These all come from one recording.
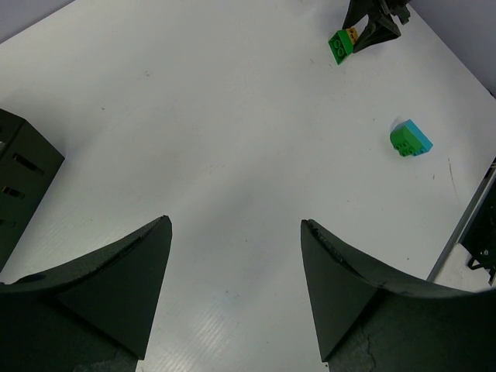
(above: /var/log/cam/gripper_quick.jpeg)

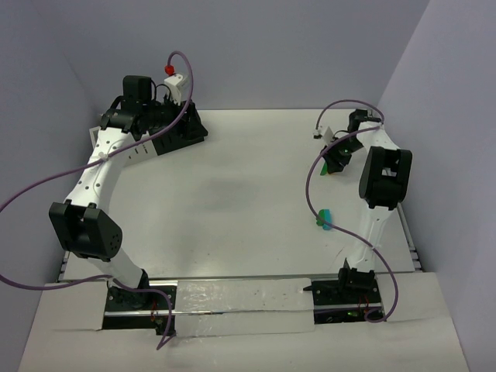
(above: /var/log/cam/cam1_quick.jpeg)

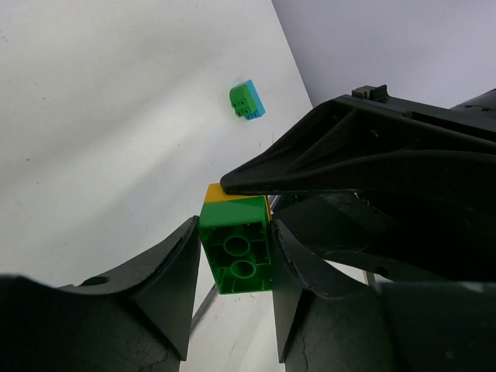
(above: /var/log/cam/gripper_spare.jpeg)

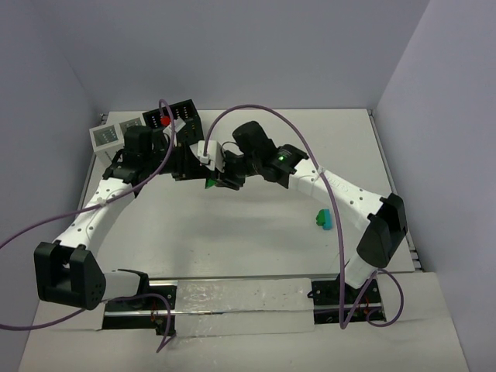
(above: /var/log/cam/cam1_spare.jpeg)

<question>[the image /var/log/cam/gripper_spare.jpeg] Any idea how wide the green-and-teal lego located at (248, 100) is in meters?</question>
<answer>0.051 m or so.</answer>
